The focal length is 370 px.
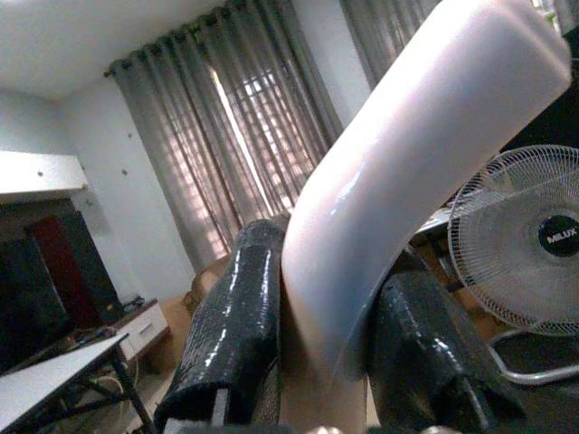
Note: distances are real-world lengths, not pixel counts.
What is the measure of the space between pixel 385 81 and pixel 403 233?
29mm

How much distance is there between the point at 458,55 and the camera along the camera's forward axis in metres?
0.061

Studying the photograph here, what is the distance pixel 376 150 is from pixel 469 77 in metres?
0.019

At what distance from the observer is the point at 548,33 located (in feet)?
0.203

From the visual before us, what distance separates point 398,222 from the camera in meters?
0.064

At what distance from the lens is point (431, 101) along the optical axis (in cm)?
6.1

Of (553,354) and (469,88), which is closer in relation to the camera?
(469,88)

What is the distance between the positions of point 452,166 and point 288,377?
5.0cm

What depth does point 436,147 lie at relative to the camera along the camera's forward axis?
6.2 centimetres

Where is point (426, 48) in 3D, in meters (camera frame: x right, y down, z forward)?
(0.024, -0.029, 0.063)

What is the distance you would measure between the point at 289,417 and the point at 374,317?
2.8 cm

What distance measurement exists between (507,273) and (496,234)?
9.2 centimetres

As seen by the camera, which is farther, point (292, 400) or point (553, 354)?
point (553, 354)

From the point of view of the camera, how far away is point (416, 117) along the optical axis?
0.203 feet

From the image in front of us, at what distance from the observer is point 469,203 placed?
2.844 feet

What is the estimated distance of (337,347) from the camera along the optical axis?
0.224 feet

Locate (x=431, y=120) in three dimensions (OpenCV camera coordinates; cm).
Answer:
(2.4, -1.5, 6.1)

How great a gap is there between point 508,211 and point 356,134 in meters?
0.921

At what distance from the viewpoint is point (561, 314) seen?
0.838 meters

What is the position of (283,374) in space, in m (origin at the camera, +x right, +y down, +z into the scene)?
(-0.001, 0.032, 0.071)
